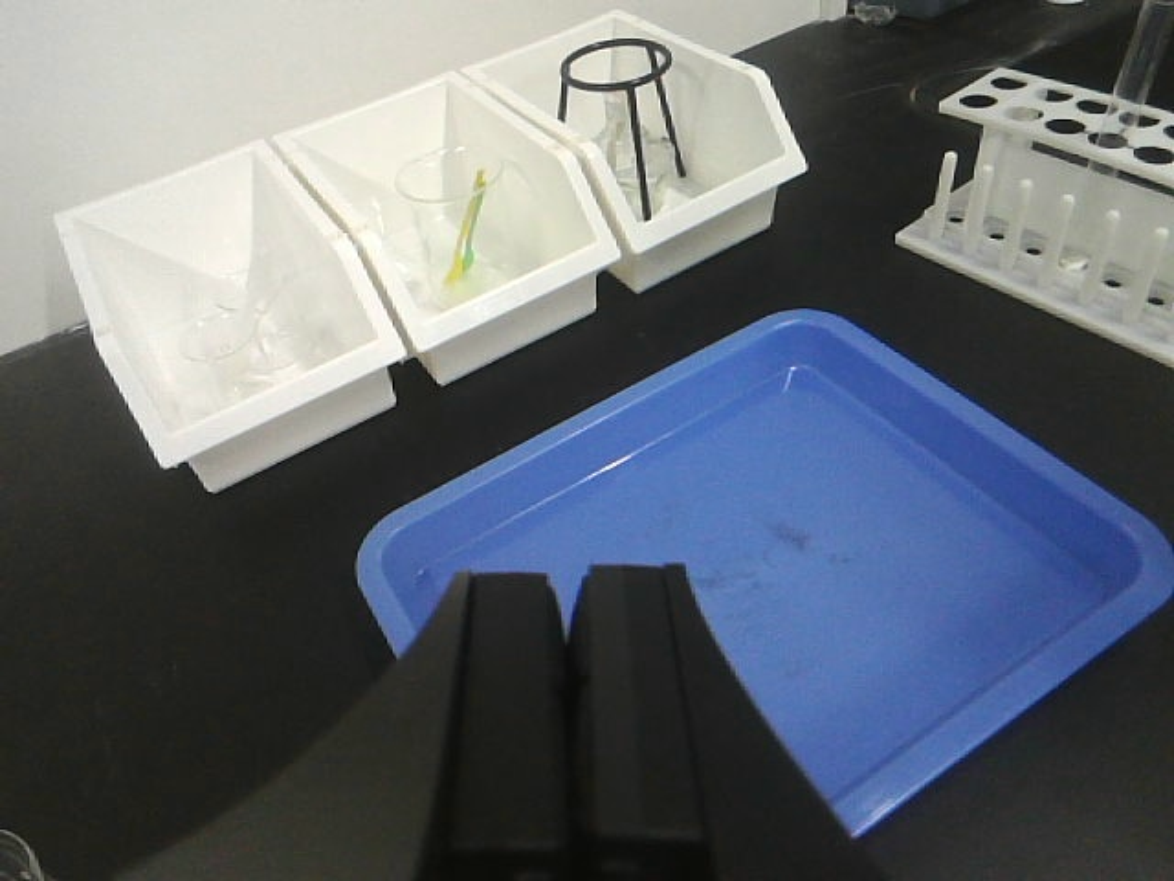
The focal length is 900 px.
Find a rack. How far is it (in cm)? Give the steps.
Location: (1064, 184)
Edges: (1034, 303), (1102, 93)
Size in pixels = sqrt((1102 - 1034)**2 + (303 - 93)**2) = 221 px
Physical size ~ 14.2 cm
Distance = focal length * physical size / size in pixels = 900 * 14.2 / 221 = 57.8 cm
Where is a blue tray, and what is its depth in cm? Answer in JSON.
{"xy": [826, 533], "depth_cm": 48.3}
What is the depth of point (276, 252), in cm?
66.7
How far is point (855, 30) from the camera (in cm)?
93.6
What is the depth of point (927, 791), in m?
0.382
